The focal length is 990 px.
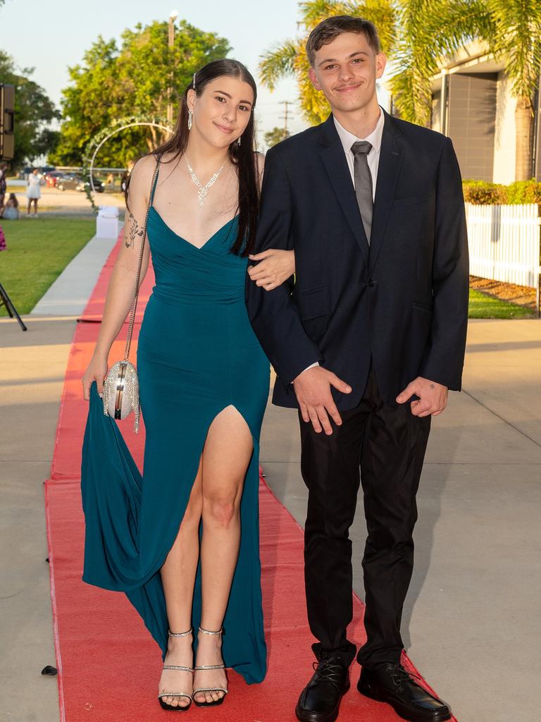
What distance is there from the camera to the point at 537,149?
2466 cm

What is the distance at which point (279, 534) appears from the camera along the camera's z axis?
4.84 metres

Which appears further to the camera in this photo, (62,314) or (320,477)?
(62,314)

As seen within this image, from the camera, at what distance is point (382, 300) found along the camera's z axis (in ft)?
9.75

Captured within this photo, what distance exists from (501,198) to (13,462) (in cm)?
1472

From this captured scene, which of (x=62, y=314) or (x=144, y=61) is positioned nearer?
(x=62, y=314)

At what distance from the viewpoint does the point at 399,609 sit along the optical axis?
3.14m

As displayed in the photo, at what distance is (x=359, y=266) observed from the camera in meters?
2.95

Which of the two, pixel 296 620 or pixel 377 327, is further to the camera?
pixel 296 620

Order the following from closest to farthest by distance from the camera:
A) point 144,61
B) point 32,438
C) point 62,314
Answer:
point 32,438 → point 62,314 → point 144,61

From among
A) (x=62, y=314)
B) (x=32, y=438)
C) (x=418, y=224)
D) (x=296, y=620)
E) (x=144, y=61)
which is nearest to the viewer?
(x=418, y=224)

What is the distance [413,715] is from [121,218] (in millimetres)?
41772

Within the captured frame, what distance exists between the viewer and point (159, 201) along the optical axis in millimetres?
3229

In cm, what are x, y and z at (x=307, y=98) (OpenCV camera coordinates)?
(106, -750, 2819)

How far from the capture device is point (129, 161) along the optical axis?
6481 cm

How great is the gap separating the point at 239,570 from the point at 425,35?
2031cm

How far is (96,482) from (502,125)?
27002 mm

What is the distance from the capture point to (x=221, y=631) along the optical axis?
329cm

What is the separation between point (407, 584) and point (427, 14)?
20.4m

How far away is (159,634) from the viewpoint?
10.9 ft

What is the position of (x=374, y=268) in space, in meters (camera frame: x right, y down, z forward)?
(0.31, -0.28, 2.96)

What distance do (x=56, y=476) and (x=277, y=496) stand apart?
1.35 meters

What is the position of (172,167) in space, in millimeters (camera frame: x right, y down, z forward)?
(-322, -638, 3256)
